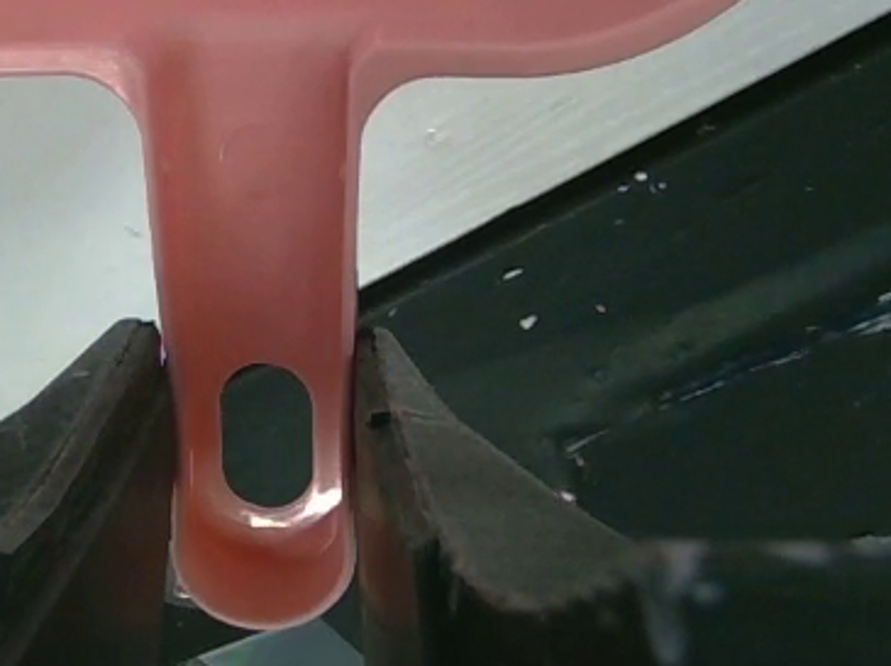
Query: The dustpan handle: how wide? In mm, please.
Result: Maybe 24 mm.
Query: Find the depth of the dustpan handle. In mm, please.
Result: The camera is 124 mm from the dustpan handle.
